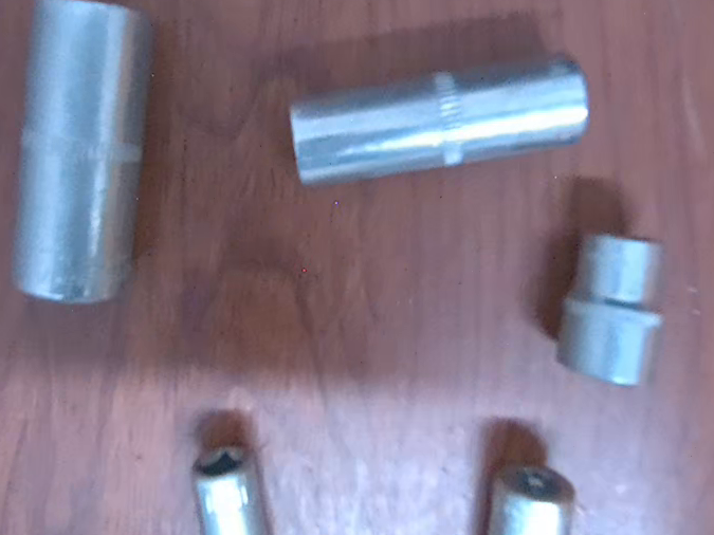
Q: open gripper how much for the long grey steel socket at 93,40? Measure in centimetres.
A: approximately 1.9 cm
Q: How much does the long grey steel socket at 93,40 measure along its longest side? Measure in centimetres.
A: approximately 4.6 cm
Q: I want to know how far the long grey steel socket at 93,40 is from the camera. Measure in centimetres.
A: approximately 11.2 cm
